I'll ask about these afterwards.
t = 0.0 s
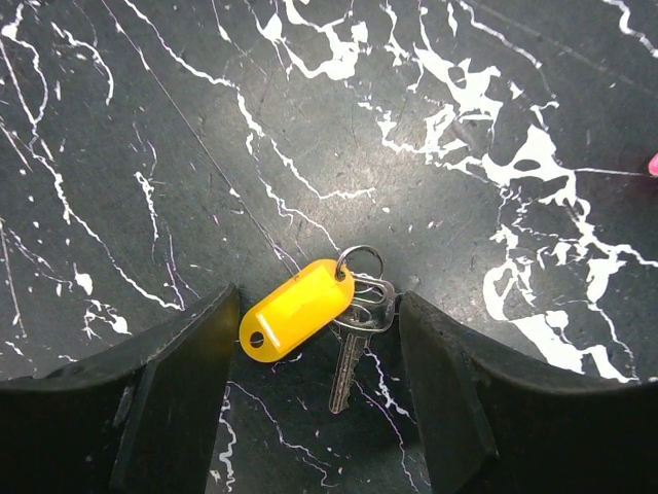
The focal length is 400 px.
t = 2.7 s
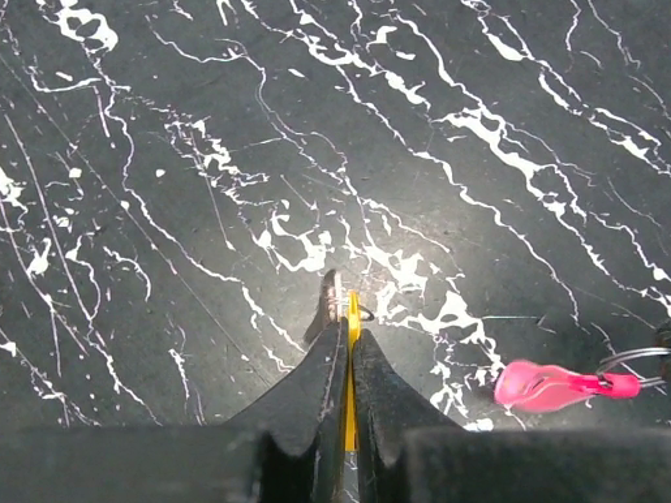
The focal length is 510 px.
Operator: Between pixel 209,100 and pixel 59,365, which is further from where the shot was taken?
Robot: Pixel 209,100.
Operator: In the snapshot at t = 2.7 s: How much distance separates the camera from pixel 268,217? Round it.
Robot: Approximately 29 cm.
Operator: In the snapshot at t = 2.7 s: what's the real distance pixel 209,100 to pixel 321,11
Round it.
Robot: Approximately 9 cm.
